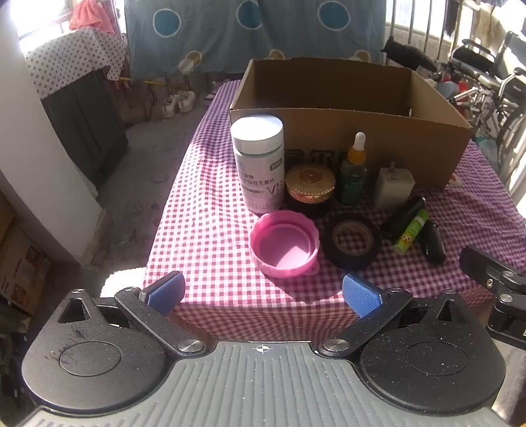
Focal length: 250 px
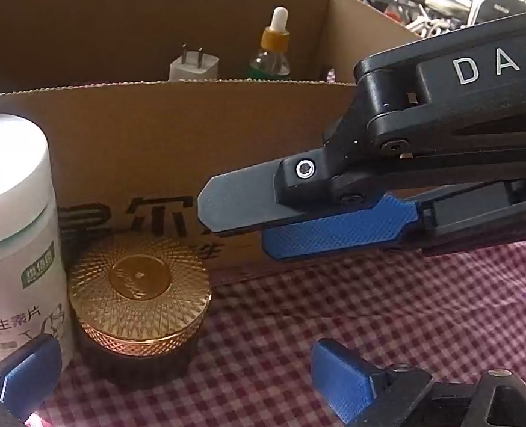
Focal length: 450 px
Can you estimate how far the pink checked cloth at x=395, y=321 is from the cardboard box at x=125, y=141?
The distance is about 16.2 centimeters.

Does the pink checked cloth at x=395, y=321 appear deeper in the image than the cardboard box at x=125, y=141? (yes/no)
Yes

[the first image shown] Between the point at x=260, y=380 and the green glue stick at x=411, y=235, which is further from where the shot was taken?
The green glue stick at x=411, y=235 is farther.

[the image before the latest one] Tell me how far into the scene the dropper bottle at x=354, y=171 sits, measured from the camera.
It's about 24.6 centimeters away.

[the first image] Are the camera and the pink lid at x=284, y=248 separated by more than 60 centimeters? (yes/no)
No

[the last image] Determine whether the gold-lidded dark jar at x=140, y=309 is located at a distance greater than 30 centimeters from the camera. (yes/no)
No

